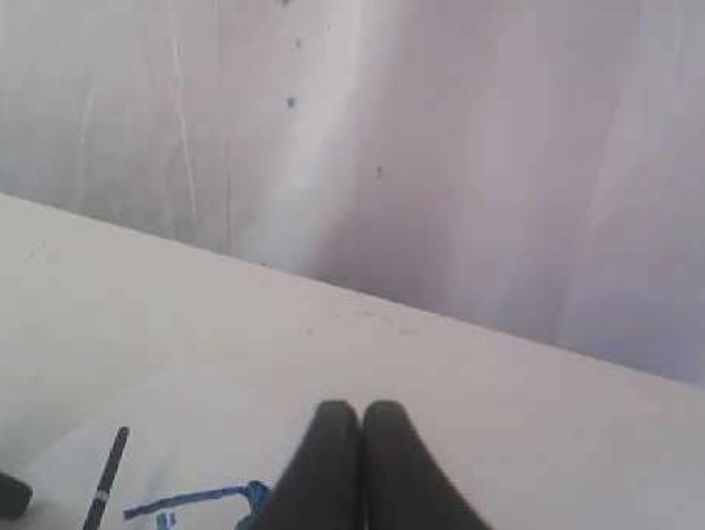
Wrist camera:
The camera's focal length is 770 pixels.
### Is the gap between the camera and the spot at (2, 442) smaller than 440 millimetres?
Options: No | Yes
No

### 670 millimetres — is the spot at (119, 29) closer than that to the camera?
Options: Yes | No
No

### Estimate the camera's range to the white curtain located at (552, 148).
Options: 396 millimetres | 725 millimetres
725 millimetres

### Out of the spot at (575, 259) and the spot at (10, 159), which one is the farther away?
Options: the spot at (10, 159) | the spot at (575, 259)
the spot at (10, 159)

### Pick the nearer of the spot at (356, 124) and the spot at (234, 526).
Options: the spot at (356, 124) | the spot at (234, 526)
the spot at (234, 526)

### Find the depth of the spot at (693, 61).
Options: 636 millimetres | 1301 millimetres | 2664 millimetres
636 millimetres

